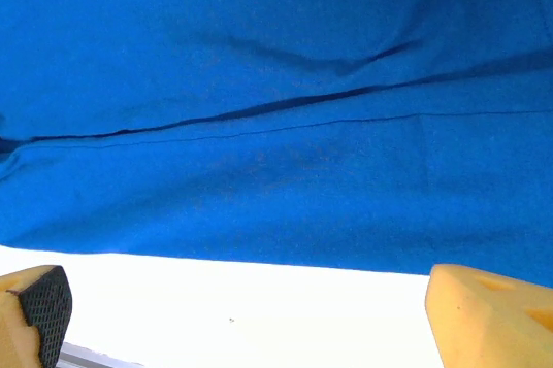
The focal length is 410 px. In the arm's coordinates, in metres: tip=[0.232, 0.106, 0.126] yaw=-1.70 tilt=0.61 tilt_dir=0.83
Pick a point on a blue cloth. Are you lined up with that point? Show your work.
Blue cloth: at (256, 87)
Where the gripper would land if it went straight down: (366, 183)
Gap right in the image ≈ -0.057 m
Gap up in the image ≈ 0.045 m
Image right, in the arm's axes = (cos(yaw), sin(yaw)) = (cos(-1.70), sin(-1.70)) = (-0.129, -0.992)
Image up, in the arm's axes = (-sin(yaw), cos(yaw)) = (0.992, -0.129)
Move = gap right × image right + gap up × image up = -0.057 × (-0.129, -0.992) + 0.045 × (0.992, -0.129) = (0.052, 0.051) m
Target = tip + move = (0.232, 0.106) + (0.052, 0.051) = (0.284, 0.157) m
Length of the move = √(0.052² + 0.051²) = 0.073 m
Lined up (within 0.02 m)? 0.073 ≥ 0.02, so no
